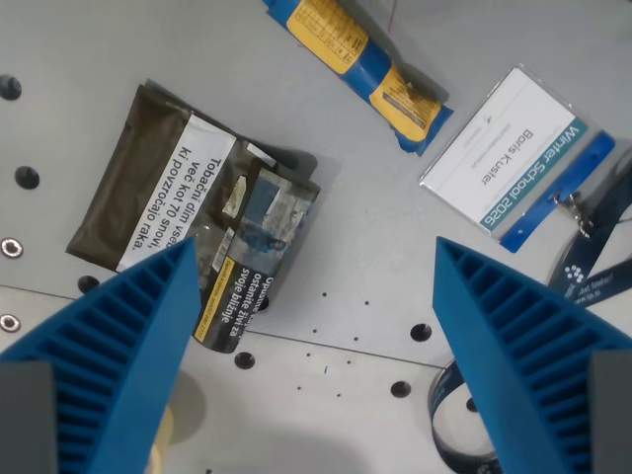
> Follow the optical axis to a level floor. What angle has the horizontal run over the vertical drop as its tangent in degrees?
24°
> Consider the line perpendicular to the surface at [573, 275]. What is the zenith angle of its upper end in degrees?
42°
